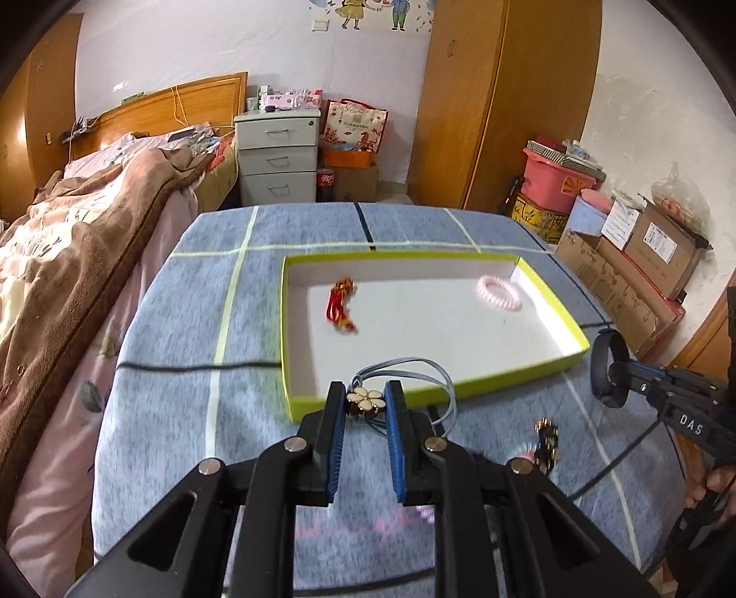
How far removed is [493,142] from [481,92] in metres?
0.22

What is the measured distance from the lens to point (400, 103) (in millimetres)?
1362

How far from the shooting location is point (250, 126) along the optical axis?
0.97 m

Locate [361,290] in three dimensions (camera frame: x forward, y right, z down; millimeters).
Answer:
(273, -2, -25)

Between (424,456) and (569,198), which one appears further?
(569,198)

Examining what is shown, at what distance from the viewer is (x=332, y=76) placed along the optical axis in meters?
1.19

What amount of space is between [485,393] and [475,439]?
4.2 cm

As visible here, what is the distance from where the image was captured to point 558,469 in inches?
6.19

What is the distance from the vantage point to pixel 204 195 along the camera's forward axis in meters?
0.83

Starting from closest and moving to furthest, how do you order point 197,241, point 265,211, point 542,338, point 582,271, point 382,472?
1. point 382,472
2. point 542,338
3. point 197,241
4. point 265,211
5. point 582,271

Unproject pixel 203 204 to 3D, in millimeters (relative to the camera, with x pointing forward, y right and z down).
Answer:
(836, -571, -401)

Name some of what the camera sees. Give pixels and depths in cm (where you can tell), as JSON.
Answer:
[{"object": "tray", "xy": [571, 343], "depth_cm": 23.5}, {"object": "red knotted bracelet", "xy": [342, 304]}, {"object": "grey cord necklace", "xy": [433, 377]}, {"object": "pink coil hair tie", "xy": [499, 295]}]

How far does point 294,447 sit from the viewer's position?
0.07m

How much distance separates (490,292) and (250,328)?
243 millimetres

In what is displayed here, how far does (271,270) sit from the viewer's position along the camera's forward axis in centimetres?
28.4

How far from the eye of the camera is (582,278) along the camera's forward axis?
0.62 meters

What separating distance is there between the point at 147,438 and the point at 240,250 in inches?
9.07

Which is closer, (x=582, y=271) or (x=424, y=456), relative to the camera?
(x=424, y=456)
